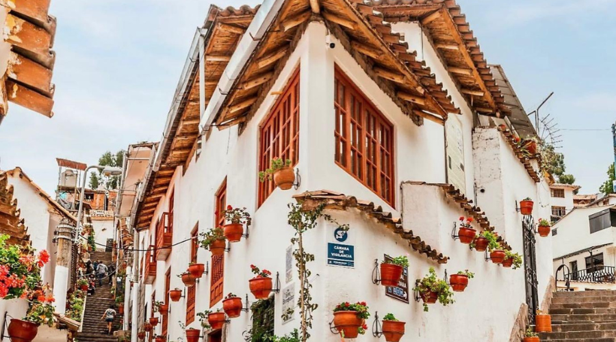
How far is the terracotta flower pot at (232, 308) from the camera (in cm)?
1165.6
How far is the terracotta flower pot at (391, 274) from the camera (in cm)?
984.4
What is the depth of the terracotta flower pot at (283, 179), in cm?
1010.9
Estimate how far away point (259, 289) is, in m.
10.43
